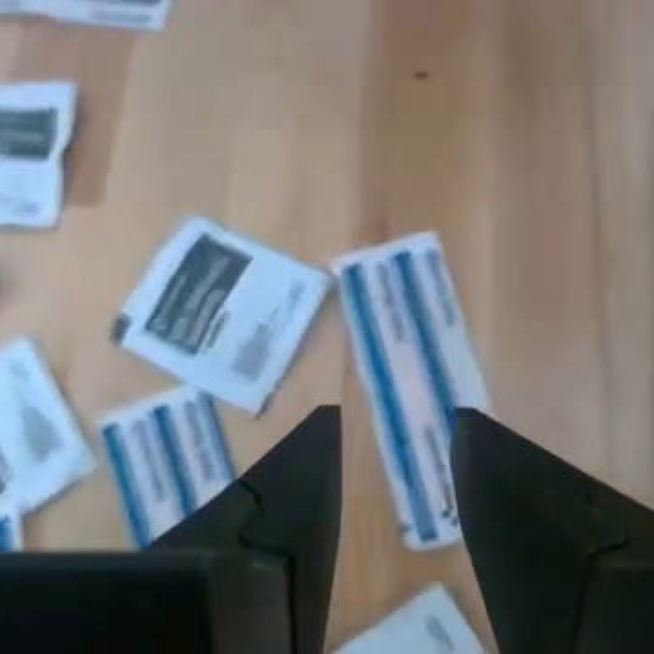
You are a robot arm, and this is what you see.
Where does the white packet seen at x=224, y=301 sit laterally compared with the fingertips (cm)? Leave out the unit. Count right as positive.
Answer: -4.8
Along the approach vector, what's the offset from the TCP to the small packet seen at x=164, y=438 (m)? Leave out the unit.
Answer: 0.061
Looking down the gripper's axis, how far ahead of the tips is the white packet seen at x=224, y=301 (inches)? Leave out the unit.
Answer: 3.3
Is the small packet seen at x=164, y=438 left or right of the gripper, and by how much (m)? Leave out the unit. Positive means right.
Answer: -0.065
